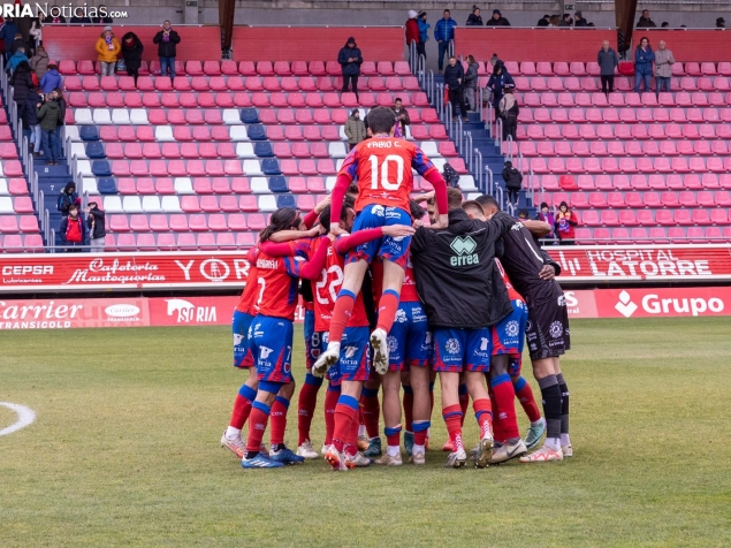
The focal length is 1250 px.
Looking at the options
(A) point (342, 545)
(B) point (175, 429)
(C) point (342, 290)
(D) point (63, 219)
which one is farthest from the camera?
(D) point (63, 219)

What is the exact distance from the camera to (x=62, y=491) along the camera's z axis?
7815 millimetres

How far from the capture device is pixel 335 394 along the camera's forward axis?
30.7 feet

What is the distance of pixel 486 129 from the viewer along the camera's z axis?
118 ft

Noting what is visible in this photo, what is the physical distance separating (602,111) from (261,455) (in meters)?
29.3

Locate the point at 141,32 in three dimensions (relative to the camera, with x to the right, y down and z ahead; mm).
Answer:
(-6573, -7063, 36623)

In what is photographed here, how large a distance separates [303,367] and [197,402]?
14.8ft

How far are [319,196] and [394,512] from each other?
2537 centimetres

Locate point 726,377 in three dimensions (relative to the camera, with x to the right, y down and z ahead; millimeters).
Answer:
(4242, 1209, 14585)

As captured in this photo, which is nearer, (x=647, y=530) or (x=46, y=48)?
(x=647, y=530)

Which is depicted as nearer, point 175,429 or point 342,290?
point 342,290

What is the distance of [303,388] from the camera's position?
9.66m

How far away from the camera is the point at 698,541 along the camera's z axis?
6053 mm

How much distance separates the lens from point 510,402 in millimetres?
8901

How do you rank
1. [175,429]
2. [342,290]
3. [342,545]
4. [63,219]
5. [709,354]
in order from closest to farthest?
[342,545]
[342,290]
[175,429]
[709,354]
[63,219]

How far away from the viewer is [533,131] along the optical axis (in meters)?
35.6

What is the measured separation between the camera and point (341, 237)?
8847 mm

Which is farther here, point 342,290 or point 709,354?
point 709,354

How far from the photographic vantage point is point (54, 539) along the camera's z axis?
634 cm

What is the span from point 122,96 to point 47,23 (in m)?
3.73

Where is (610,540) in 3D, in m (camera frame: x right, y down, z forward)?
(1.20, 1.31, 6.11)

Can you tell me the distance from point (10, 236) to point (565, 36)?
18.4 meters

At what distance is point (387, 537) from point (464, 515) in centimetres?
69
